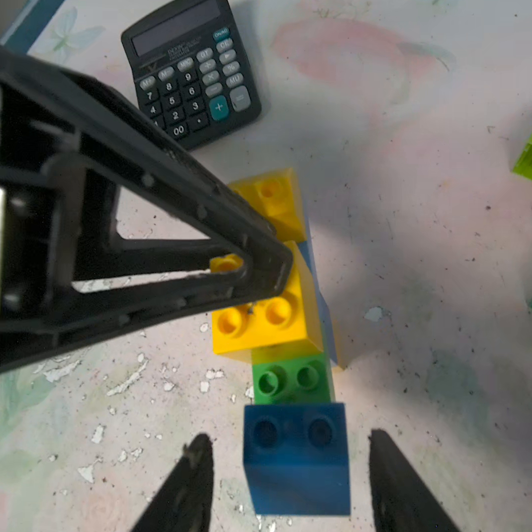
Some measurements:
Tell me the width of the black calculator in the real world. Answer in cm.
12.2 centimeters.
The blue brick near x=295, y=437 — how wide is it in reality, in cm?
3.1 centimeters.
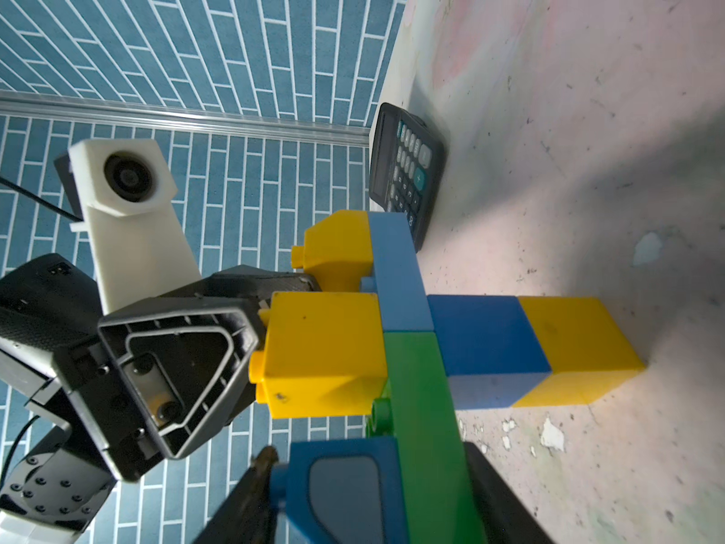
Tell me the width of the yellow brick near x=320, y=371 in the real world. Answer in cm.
4.3 centimeters.
